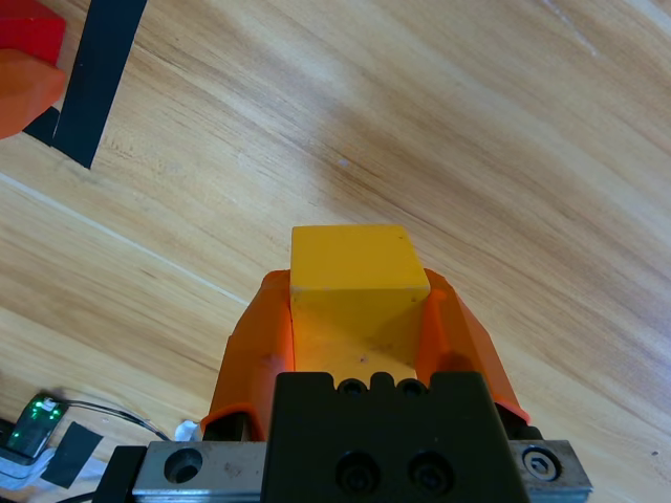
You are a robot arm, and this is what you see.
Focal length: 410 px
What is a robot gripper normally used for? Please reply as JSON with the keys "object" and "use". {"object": "robot gripper", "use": "grasping and moving objects"}
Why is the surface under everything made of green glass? It's light wood-grain, not green glass.
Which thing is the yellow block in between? The yellow block is between the two orange gripper fingers.
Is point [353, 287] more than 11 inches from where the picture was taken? nope
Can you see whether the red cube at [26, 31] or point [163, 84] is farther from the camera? point [163, 84]
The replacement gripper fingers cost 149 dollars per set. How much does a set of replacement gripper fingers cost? A set of replacement gripper fingers costs 149 dollars.
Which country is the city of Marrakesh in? Morocco
